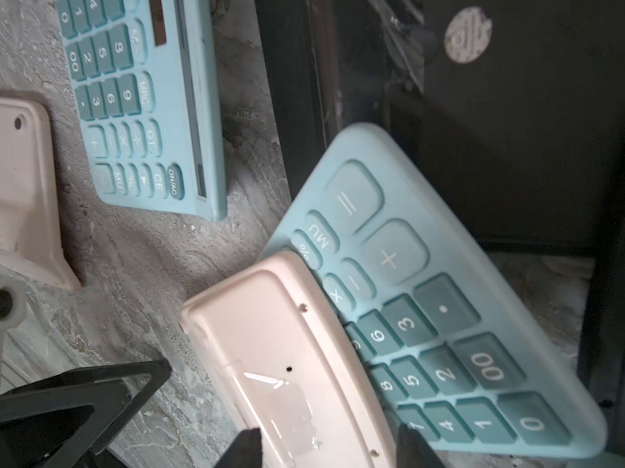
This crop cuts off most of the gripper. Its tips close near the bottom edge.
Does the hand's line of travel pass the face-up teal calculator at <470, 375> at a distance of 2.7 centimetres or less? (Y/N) N
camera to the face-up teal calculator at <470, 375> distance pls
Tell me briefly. 10.3 centimetres, roughly.
